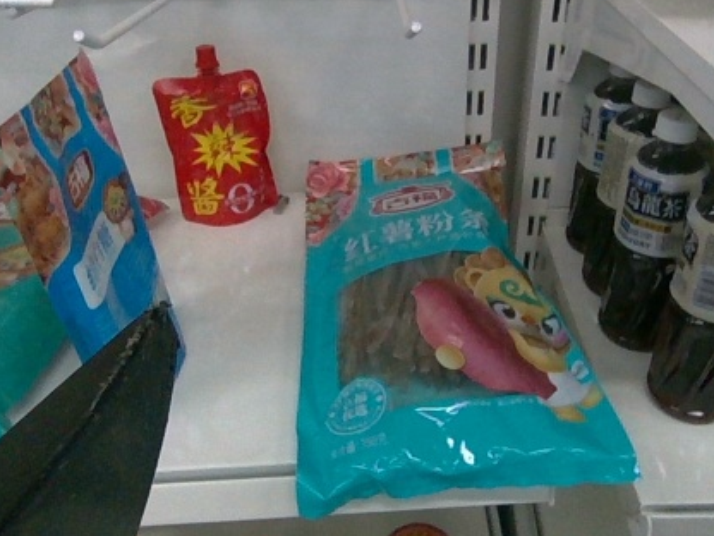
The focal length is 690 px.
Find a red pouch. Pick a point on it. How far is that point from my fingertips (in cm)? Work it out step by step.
Where the fingertips would meet: at (452, 337), depth: about 10.0 cm
Red pouch: at (215, 117), depth: about 63.1 cm
Ahead = object depth - fingertip depth = 63.1 - 10.0 = 53.1 cm
Right of the fingertips: about -17.0 cm
Down from the fingertips: about -8.1 cm
Total distance = sqrt(ahead^2 + right^2 + down^2) = sqrt(53.1^2 + (-17.0)^2 + (-8.1)^2) = 56.3 cm
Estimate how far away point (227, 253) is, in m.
0.638
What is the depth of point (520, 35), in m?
0.690
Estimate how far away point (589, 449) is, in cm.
40.6
